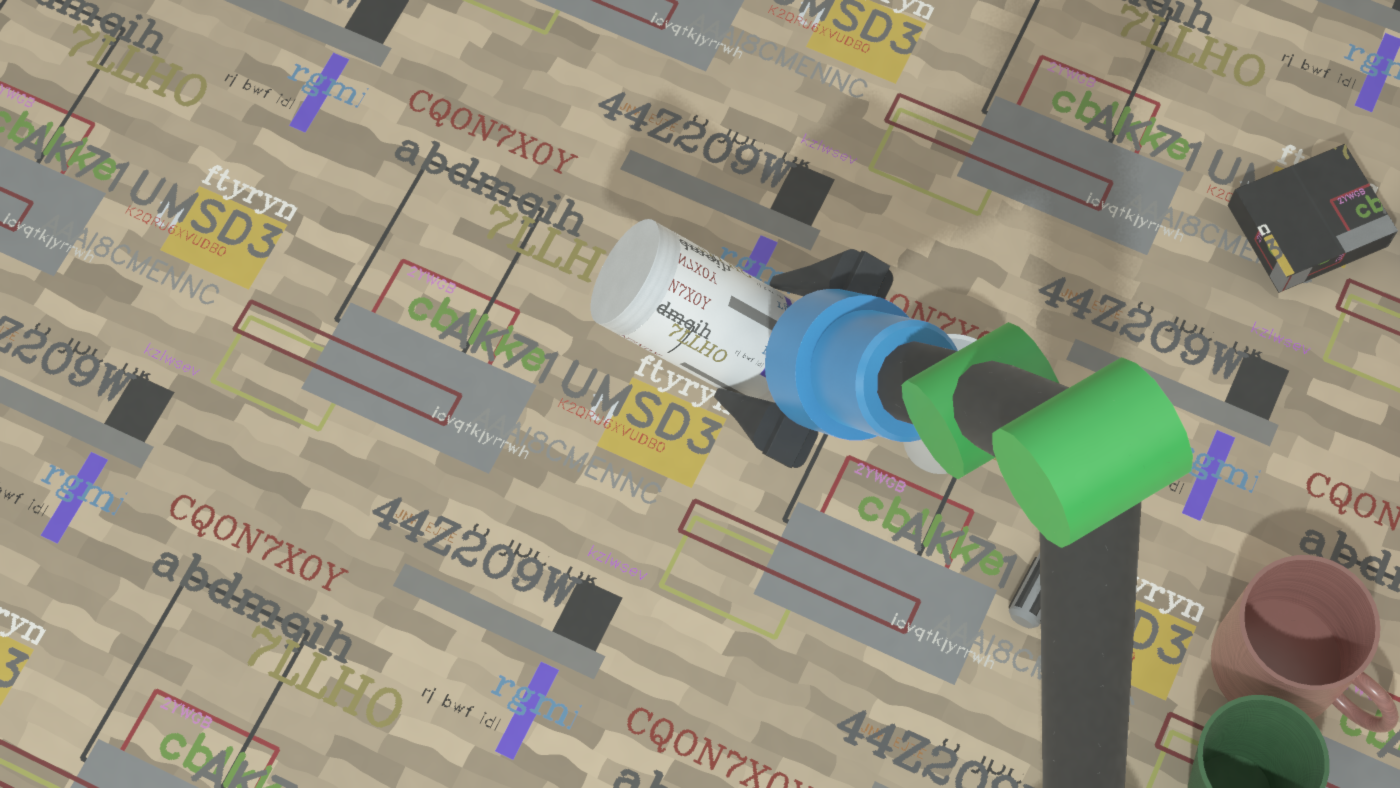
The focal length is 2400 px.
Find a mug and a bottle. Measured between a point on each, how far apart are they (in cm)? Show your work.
Mug: pixel (1303, 640), depth ≈ 155.2 cm
Bottle: pixel (689, 308), depth ≈ 136.4 cm
Offset across the image ≈ 44.7 cm
Depth offset = 155.2 - 136.4 = 18.8 cm
Distance = sqrt(offset across the image^2 + depth offset^2) = sqrt(44.7^2 + 18.8^2) = 48.5 cm
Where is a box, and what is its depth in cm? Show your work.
Position in the image: (1312, 218)
Edges: (1250, 243), (1373, 191)
Size in pixels = sqrt((1373 - 1250)^2 + (243 - 191)^2) = 134 px
Physical size ≈ 9.2 cm
Distance = focal length * physical size / size in pixels = 2400 * 9.2 / 134 = 164.8 cm
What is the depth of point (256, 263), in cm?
165.8
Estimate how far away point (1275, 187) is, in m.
1.646
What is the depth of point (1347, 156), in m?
1.655
